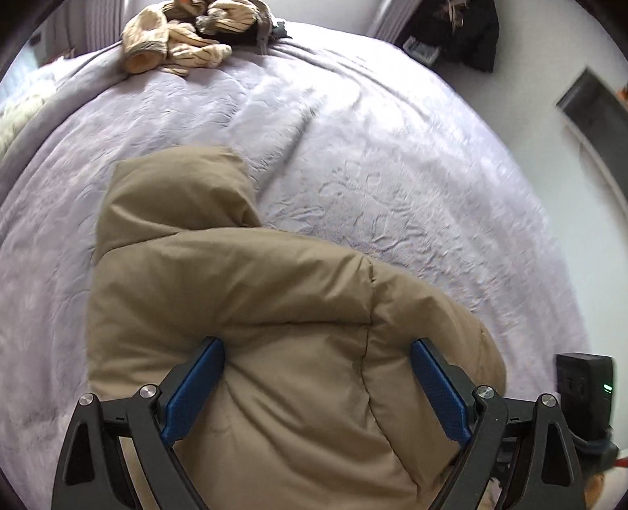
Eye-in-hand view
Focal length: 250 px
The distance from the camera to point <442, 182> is 38.8 cm.
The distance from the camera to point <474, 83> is 117.3 cm.
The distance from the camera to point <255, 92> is 38.3 cm.
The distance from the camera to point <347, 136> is 37.0 cm.
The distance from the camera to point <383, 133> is 41.0 cm.
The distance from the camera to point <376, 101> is 48.8 cm.
